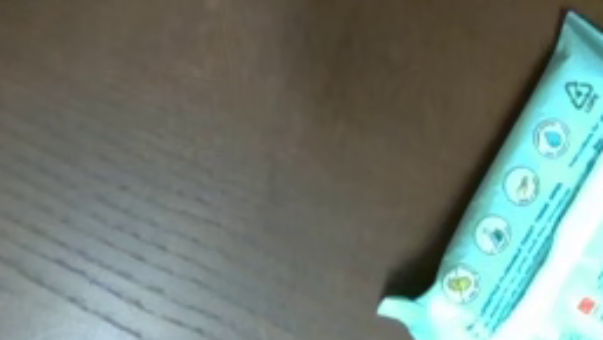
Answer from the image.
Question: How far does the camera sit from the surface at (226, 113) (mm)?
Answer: Along the camera's viewing axis, the surface at (226, 113) is 264 mm out.

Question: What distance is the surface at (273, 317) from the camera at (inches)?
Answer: The z-distance from the camera to the surface at (273, 317) is 11 in.

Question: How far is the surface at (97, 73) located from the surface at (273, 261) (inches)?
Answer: A string stretched from the surface at (97, 73) to the surface at (273, 261) would measure 3 in.

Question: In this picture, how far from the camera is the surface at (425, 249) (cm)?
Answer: The estimated depth of the surface at (425, 249) from the camera is 27 cm.

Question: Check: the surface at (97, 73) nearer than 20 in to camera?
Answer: yes

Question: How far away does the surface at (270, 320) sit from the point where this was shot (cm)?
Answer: In camera coordinates, the surface at (270, 320) has a depth of 27 cm.

